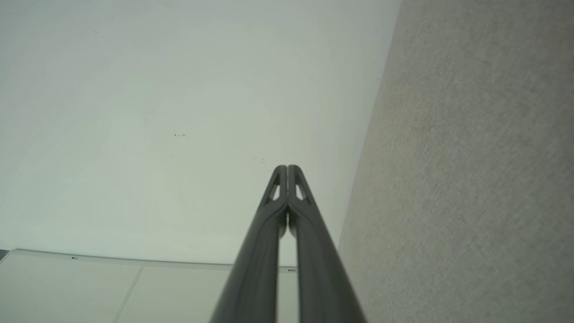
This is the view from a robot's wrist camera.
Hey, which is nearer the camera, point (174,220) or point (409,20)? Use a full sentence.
Point (174,220) and point (409,20) differ in depth, and the closer of them is point (409,20).
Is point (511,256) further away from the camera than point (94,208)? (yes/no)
No
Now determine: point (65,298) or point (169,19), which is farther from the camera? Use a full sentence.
Between point (169,19) and point (65,298), the one that lies farther from the camera is point (65,298).
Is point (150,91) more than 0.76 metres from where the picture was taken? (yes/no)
No
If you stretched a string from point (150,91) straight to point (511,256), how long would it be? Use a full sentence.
The 3D distance between point (150,91) and point (511,256) comes to 0.713 metres.
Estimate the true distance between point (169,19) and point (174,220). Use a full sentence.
The distance from point (169,19) to point (174,220) is 0.658 metres.
